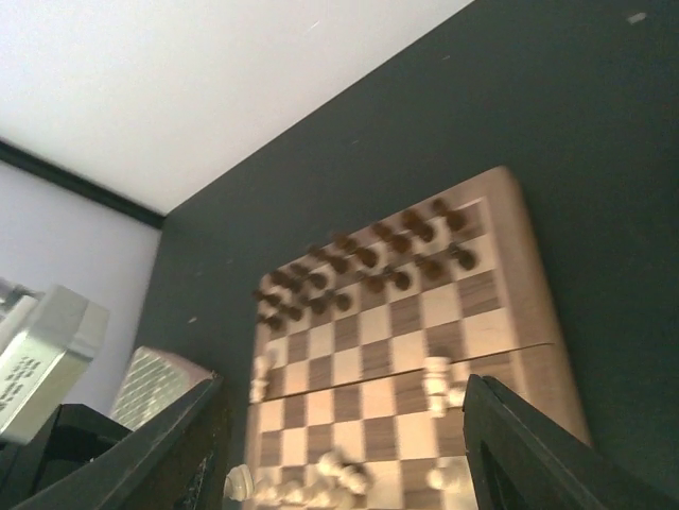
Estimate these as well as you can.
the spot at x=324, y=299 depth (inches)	15.6
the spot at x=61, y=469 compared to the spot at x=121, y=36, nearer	spot at x=61, y=469
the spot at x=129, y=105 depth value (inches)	25.4
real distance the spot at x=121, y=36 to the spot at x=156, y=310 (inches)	16.7
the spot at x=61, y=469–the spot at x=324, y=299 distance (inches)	10.3
